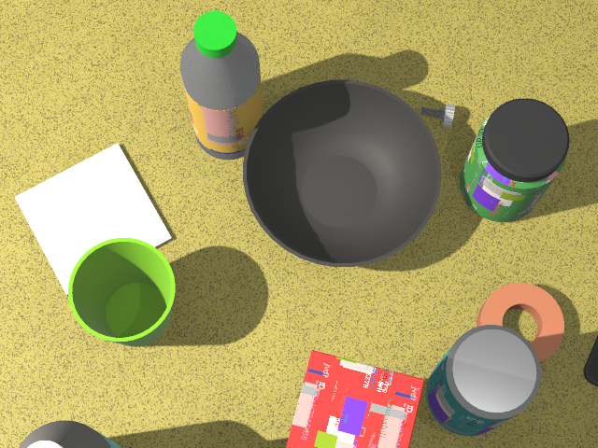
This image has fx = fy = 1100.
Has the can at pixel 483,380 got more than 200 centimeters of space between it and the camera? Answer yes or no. No.
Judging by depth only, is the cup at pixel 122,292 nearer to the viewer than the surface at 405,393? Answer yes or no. No.
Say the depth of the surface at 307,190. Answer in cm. 91.7
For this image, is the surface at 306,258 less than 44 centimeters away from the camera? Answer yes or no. No.
